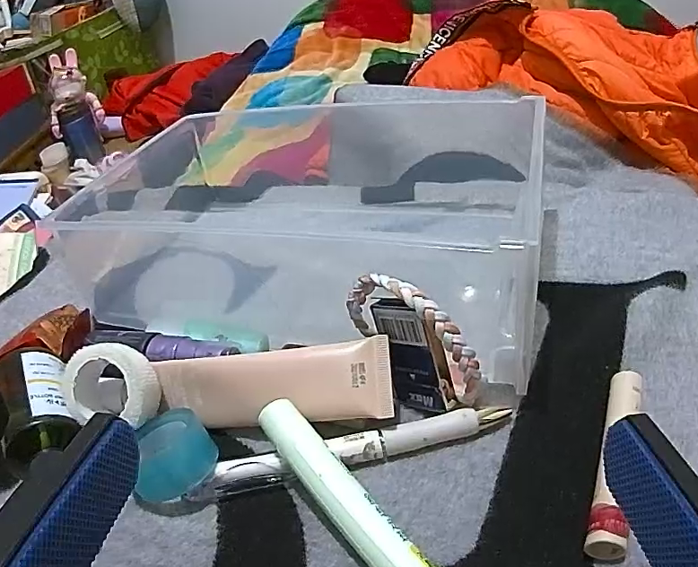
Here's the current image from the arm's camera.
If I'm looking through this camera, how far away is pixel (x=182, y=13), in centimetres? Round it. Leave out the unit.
184
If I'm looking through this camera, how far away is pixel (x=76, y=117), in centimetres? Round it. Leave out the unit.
113
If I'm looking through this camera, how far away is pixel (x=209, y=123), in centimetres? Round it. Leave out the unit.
39
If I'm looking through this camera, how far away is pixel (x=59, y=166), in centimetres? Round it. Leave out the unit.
109
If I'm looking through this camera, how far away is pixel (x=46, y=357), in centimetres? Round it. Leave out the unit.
23
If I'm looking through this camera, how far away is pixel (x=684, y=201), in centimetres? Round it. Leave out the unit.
32
